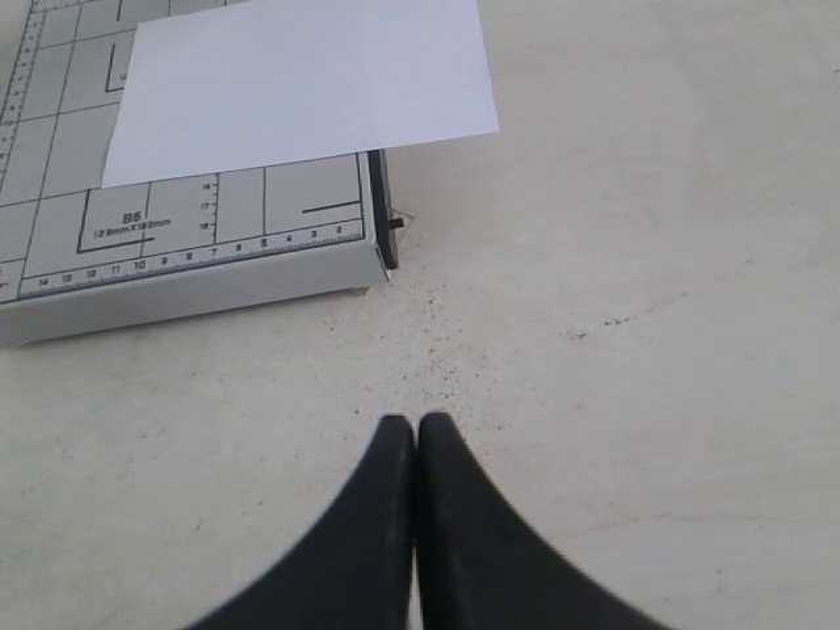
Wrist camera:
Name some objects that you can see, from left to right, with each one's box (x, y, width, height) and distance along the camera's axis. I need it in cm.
gray paper cutter: [0, 0, 400, 344]; 25.8 cm
white paper sheet: [104, 0, 393, 186]; 29.2 cm

